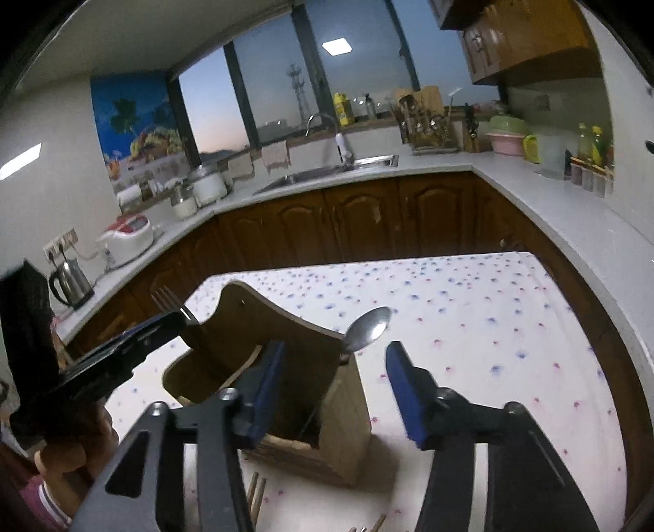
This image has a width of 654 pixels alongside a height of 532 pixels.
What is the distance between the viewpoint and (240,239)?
143.7cm

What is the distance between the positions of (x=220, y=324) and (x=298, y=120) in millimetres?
1869

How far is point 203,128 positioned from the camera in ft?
5.715

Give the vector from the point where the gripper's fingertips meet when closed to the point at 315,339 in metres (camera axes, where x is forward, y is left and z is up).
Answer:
(0.025, 0.012, 0.000)

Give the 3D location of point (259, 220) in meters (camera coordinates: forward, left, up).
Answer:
(1.325, 0.406, 0.335)

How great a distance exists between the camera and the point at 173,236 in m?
1.115

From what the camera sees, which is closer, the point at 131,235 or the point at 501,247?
the point at 501,247

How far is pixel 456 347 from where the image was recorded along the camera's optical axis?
276mm

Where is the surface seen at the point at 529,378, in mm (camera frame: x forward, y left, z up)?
(201, -219, -108)

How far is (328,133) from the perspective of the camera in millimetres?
1445

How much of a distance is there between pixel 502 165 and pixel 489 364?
0.964m

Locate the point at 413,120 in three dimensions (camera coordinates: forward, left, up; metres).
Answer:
(1.120, -0.439, 0.874)

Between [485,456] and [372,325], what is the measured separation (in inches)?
7.16

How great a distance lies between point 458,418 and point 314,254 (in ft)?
4.353

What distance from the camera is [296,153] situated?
1.571 meters

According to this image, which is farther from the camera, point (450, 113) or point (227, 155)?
point (227, 155)

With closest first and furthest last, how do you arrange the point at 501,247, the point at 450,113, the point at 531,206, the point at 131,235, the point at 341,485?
the point at 341,485
the point at 531,206
the point at 501,247
the point at 131,235
the point at 450,113

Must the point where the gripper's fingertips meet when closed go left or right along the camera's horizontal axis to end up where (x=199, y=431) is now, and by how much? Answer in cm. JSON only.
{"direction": "left", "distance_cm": 4.0}

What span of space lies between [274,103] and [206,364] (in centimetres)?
199.3

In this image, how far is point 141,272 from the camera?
90.4 cm

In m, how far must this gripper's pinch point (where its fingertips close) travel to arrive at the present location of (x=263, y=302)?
0.056

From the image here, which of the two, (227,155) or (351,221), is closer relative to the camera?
(351,221)

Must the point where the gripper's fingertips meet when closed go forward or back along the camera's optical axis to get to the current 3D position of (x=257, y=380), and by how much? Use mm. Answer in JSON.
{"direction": "back", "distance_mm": 44}

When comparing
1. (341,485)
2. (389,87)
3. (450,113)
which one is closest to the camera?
(341,485)

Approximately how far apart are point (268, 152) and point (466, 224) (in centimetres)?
138.3

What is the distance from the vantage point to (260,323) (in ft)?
0.539

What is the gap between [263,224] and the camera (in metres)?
1.334
